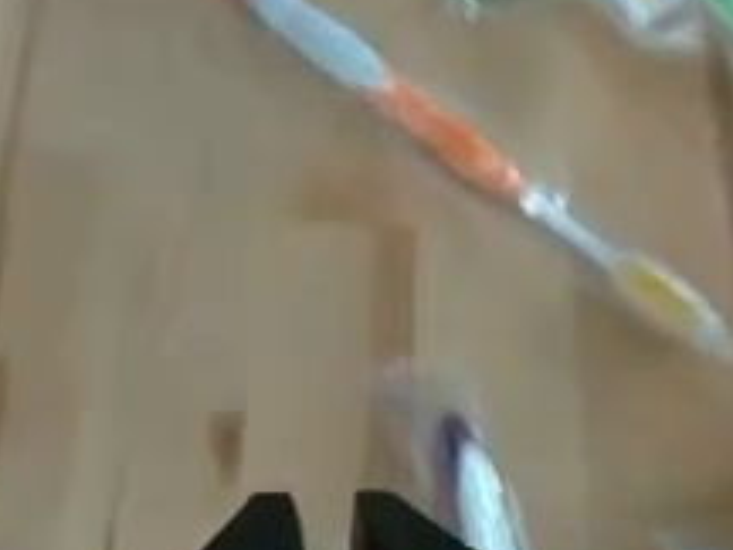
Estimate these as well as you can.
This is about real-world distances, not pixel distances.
distance from the spot at (653, 249) to the spot at (683, 52)?
7.1 centimetres.

How far is the spot at (653, 249) from me, looking through this camera?
31.9 centimetres.

Taking the spot at (198, 402) as the reference, how far behind it is the spot at (86, 11) in depth?
6.1 centimetres.

I want to know how far the spot at (497, 385) is from the camera.
29.5 centimetres.

How much distance separates the camera from the spot at (110, 174)?
32.0 centimetres.

Depth to the spot at (683, 52), please.
35.3 centimetres.

please estimate depth for the spot at (727, 198)
32.9 centimetres.

